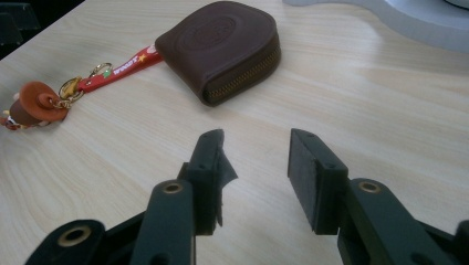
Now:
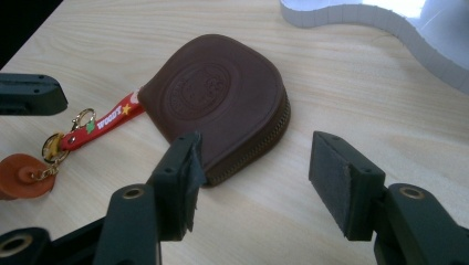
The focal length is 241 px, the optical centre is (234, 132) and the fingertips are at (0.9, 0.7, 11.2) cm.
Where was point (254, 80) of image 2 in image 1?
[254, 24]
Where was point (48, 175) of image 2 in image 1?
[62, 106]
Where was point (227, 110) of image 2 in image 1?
[230, 43]
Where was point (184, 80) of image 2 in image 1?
[196, 28]
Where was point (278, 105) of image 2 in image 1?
[271, 38]
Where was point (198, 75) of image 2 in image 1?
[209, 25]
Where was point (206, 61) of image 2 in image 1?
[216, 16]
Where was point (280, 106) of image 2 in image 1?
[273, 39]
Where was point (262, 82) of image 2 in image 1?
[260, 24]
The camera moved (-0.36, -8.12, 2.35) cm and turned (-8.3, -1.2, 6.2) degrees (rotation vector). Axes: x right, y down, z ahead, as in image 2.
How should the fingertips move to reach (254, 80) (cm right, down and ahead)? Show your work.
In image 1: (254, 24)
Lens distortion: small
With the camera's turn undone = (254, 24) rotated by (8.3, 1.2, -6.2) degrees = (246, -23)
Disparity in y = -23 - 80 = -103 px
Pixels from centre = -23 - 132 = -155 px
Depth = (focal length * move down - pixels from centre * move ahead) / disparity = (241 * (-8.12) - (-155) * 2.35) / (-103) = (-1956.92 - (-364.25)) / (-103) = -1592.67 / (-103) = 15.5 cm
Right of the camera = (x - centre x) * depth / focal length = (254 - 234) * 15.5 / 241 = 1.3 cm
Down from the camera = (y - centre y) * depth / focal length = (80 - 132) * 15.5 / 241 = -3.3 cm
From the fingertips = (right, down, depth) - fingertips = (1.3, -3.3, 15.5) - (0.9, 0.7, 11.2) = (0.4, -4.0, 4.3) cm
Would closing now pinch that exact spot? no
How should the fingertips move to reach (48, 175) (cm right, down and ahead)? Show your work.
In image 1: (62, 106)
Lens distortion: small
With the camera's turn undone = (62, 106) rotated by (8.3, 1.2, -6.2) degrees = (62, 89)
Disparity in y = 89 - 175 = -86 px
Pixels from centre = 89 - 132 = -43 px
Depth = (focal length * move down - pixels from centre * move ahead) / disparity = (241 * (-8.12) - (-43) * 2.35) / (-86) = (-1956.92 - (-101.05)) / (-86) = -1855.87 / (-86) = 21.6 cm
Right of the camera = (x - centre x) * depth / focal length = (48 - 234) * 21.6 / 241 = -16.7 cm
Down from the camera = (y - centre y) * depth / focal length = (175 - 132) * 21.6 / 241 = 3.9 cm
From the fingertips = (right, down, depth) - fingertips = (-16.7, 3.9, 21.6) - (0.9, 0.7, 11.2) = (-17.6, 3.2, 10.4) cm
Would closing now pinch that exact spot? no
